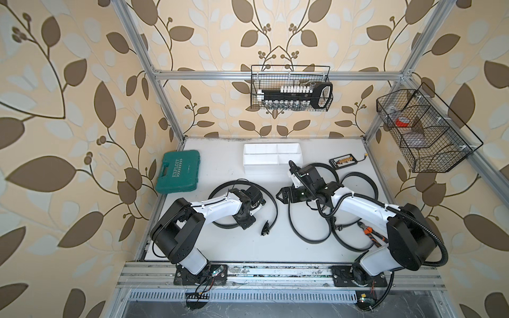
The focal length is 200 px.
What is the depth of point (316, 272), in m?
0.766
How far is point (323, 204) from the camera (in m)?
0.637
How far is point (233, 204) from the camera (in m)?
0.602
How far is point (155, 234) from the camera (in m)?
0.465
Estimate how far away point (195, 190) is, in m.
1.004
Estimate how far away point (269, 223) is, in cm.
87.3
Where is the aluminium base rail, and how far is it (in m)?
(156, 276), 0.768 m
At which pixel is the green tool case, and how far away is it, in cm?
(180, 170), 100.9 cm
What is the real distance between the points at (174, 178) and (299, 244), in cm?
67.7
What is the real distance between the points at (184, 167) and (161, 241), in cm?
60.6
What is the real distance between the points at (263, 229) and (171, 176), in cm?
53.8
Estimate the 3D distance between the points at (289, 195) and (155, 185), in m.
0.675
